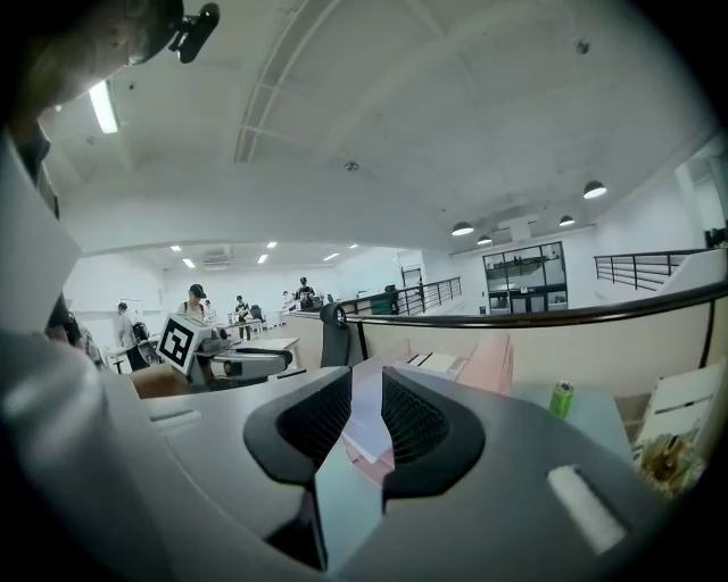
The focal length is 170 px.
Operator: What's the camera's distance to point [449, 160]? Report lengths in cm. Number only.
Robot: 274.0
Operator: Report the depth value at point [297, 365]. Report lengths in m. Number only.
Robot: 1.838
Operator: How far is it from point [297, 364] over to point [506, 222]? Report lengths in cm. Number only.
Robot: 673.7
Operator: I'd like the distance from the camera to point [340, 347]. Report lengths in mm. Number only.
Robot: 1040
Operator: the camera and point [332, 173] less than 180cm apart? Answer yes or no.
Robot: No.
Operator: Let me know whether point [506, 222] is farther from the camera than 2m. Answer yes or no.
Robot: Yes.
